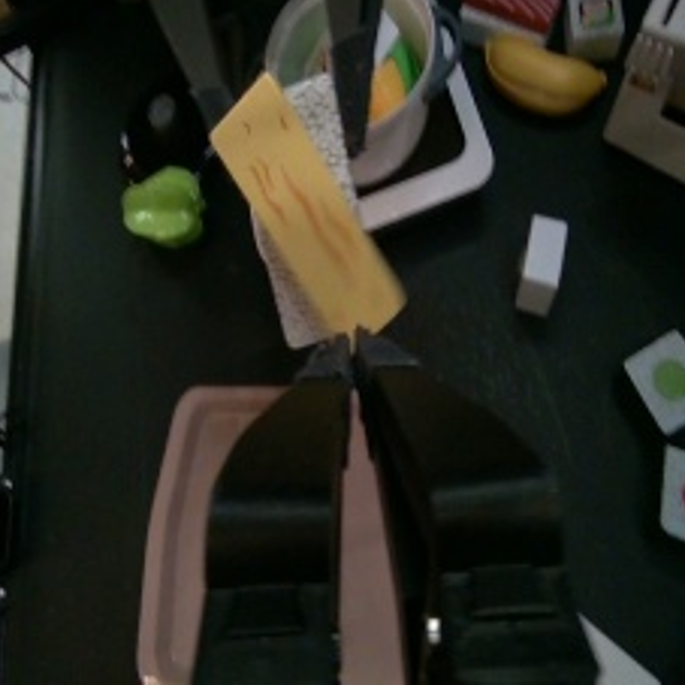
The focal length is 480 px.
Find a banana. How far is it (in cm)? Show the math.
Position in the image: (538, 79)
Edges: (488, 58), (592, 99)
Size in the image = √((592 − 488)² + (99 − 58)²) = 112 px
Physical size ≈ 8.4 cm
Distance = focal length × physical size ÷ size in the image = 480 × 8.4 ÷ 112 = 36.0 cm
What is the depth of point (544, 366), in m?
0.32
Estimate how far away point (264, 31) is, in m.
0.48
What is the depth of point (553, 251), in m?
0.31
